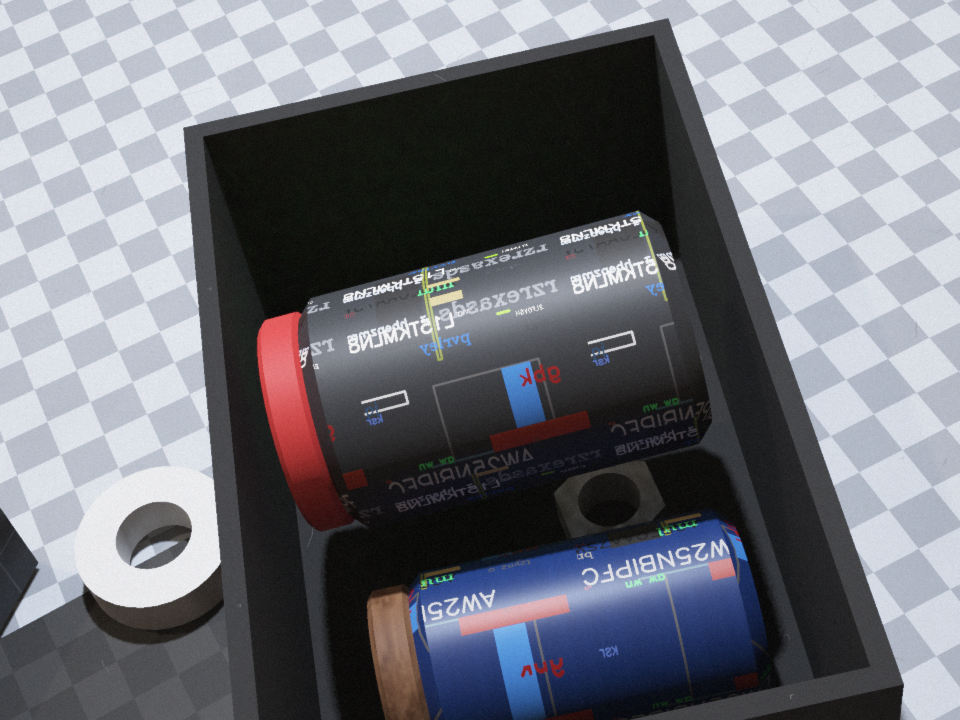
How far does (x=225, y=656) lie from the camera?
2.238 feet

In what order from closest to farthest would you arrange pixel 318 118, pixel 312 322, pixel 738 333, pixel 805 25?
pixel 312 322
pixel 738 333
pixel 318 118
pixel 805 25

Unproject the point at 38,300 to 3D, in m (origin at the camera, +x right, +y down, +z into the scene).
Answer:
(-0.209, -0.028, 0.814)

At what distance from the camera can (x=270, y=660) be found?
57.4 cm

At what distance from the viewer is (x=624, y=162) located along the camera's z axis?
2.426ft

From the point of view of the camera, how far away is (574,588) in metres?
0.591

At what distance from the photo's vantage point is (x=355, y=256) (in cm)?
75.8

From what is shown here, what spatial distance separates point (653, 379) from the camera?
57.5 centimetres

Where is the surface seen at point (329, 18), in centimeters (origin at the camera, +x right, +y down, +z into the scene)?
(-7.9, -18.0, 90.3)

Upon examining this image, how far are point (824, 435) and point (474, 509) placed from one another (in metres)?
0.147

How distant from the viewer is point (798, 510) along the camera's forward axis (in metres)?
0.584

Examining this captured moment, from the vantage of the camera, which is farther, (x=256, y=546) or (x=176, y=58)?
(x=176, y=58)

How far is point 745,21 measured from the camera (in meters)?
0.857

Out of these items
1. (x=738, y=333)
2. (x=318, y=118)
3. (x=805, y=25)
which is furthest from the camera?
(x=805, y=25)

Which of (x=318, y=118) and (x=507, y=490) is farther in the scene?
(x=318, y=118)

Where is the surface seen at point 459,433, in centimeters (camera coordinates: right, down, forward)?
(-0.7, 2.5, 57.9)

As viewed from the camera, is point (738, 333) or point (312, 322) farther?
point (738, 333)

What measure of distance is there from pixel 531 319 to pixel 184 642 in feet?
0.712

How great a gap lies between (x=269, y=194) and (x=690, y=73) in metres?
0.238

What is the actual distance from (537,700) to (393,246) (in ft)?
0.807

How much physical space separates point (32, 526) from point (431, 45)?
32.0 cm

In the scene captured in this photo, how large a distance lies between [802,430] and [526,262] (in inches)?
4.31

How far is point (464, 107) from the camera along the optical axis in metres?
0.698
